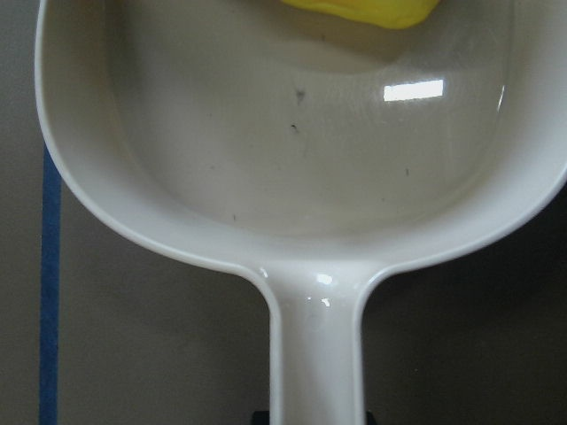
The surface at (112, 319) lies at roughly twenty-one centimetres from the camera.
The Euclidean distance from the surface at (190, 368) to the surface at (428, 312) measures twelve centimetres.
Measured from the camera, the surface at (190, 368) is twenty-one centimetres away.
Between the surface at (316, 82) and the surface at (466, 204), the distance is nine centimetres.
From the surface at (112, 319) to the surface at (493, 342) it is nineteen centimetres.
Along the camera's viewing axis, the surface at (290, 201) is twenty centimetres out.
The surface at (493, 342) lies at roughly twenty centimetres from the camera.
